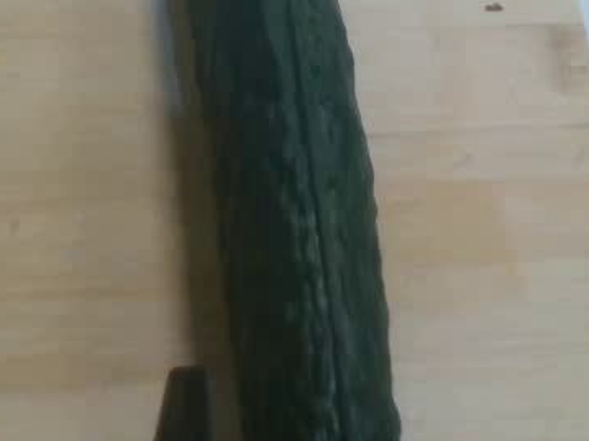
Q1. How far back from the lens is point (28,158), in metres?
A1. ~0.25 m

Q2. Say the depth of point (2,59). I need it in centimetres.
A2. ~26 cm

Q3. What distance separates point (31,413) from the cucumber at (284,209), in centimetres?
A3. ~8 cm

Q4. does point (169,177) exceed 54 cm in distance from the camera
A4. No

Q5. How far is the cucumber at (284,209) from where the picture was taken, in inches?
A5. ~9 in

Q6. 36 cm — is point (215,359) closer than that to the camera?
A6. Yes

